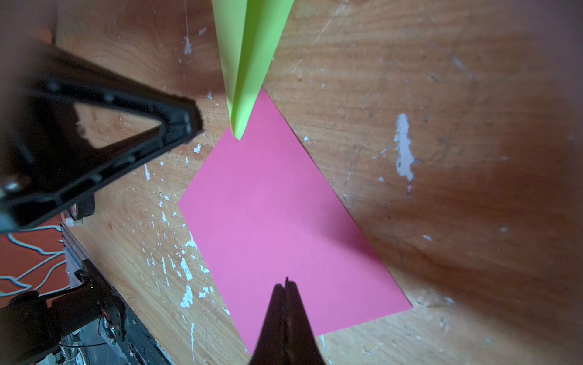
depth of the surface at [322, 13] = 4 inches
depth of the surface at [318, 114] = 4 inches
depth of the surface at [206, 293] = 8 inches
